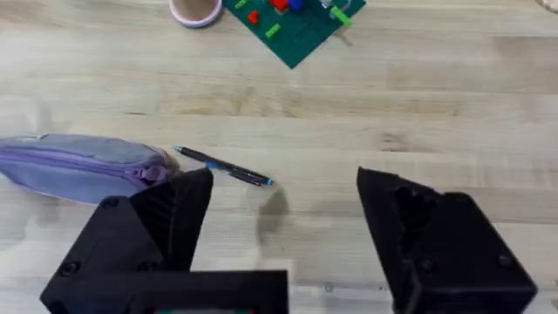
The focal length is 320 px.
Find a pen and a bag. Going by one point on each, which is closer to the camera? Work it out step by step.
Pen: at (239, 173), depth ~ 43.3 cm
Bag: at (82, 168), depth ~ 35.6 cm
Comparison: 35.6 < 43.3
Answer: bag
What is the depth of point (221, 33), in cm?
48.8
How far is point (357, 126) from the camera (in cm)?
45.1
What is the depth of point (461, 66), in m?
0.47
